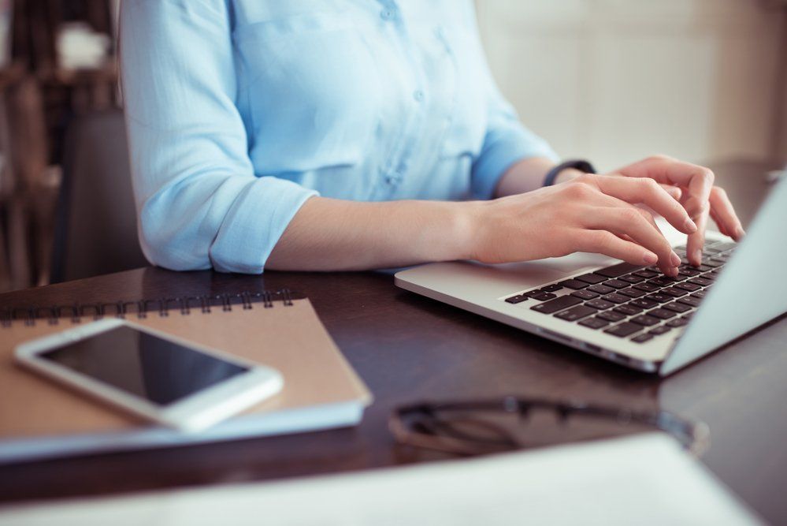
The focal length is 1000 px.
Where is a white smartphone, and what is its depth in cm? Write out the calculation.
Pixel: (150, 373)
Edges: (17, 347), (277, 392)
Size in the image = √((277 - 17)² + (392 - 347)²) = 264 px
Actual size ≈ 12.4 cm
Distance = focal length · actual size / size in the image = 1000 · 12.4 / 264 = 47.0 cm
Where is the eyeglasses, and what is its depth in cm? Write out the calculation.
Pixel: (530, 424)
Edges: (388, 424), (707, 429)
Size in the image = √((707 - 388)² + (429 - 424)²) = 319 px
Actual size ≈ 14.6 cm
Distance = focal length · actual size / size in the image = 1000 · 14.6 / 319 = 45.8 cm
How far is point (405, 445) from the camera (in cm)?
45.5
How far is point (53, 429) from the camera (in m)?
0.439
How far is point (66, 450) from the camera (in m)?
0.442
